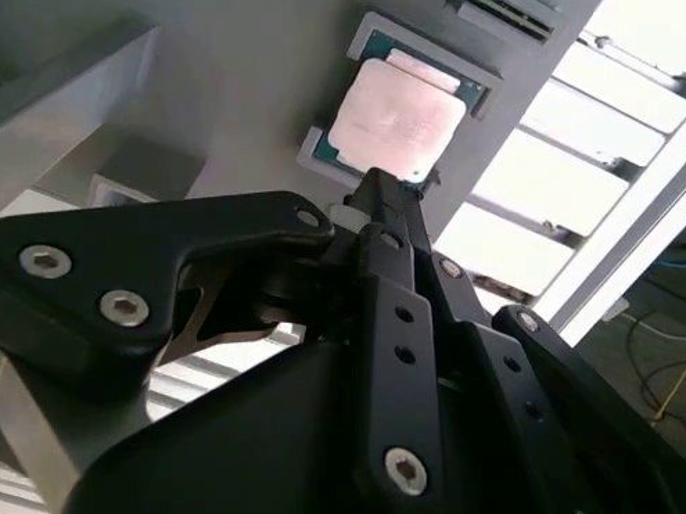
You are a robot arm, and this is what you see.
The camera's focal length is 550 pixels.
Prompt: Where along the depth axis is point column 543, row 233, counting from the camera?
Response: Estimated at 257 mm.

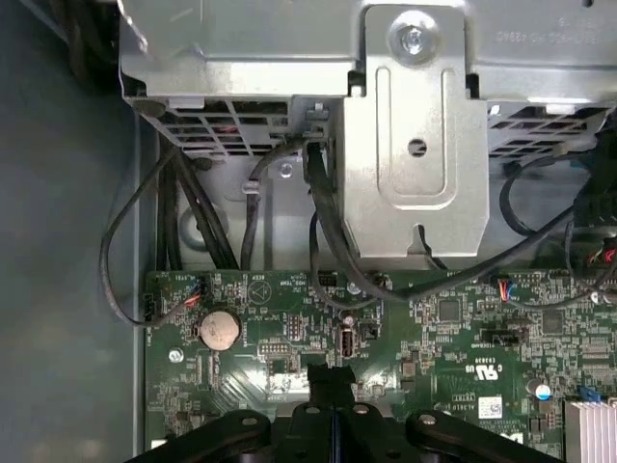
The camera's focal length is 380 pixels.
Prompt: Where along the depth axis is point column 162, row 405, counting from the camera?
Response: Estimated at 200 mm.

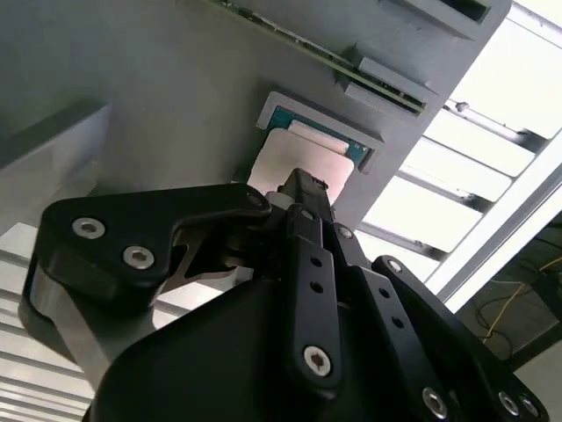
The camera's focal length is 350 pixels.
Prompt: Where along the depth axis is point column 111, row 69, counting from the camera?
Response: Estimated at 157 mm.

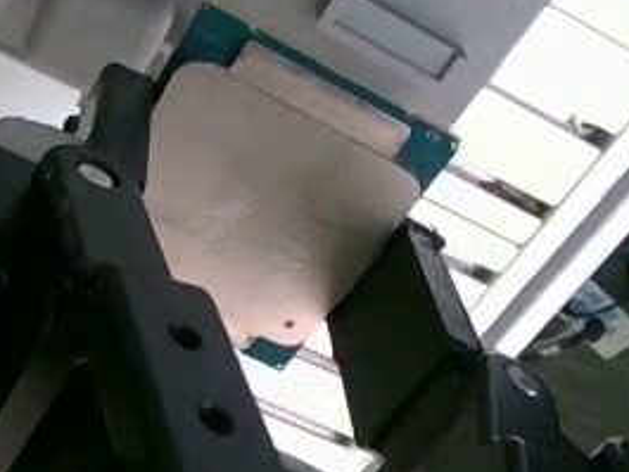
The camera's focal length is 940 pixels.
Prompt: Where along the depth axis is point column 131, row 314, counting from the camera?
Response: Estimated at 83 mm.

